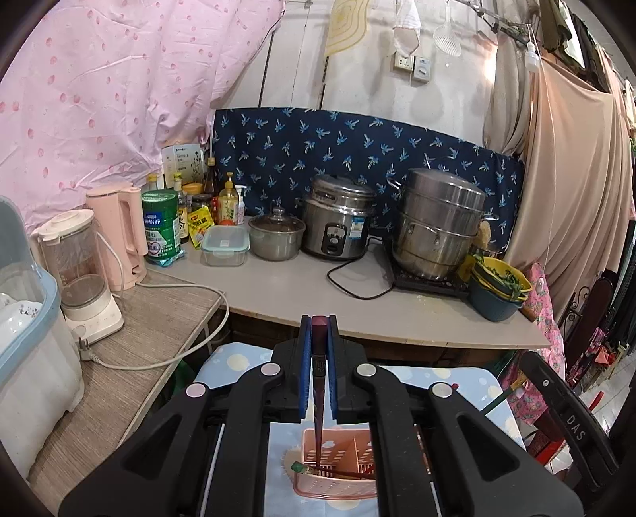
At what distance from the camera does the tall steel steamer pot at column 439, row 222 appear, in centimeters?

63.3 cm

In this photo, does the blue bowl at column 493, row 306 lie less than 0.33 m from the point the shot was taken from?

no

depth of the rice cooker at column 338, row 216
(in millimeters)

752 mm

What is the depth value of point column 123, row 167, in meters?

0.511 m

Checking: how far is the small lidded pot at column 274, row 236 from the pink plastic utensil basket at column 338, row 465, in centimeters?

62.7 cm

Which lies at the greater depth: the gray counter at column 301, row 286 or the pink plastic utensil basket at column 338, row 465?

the gray counter

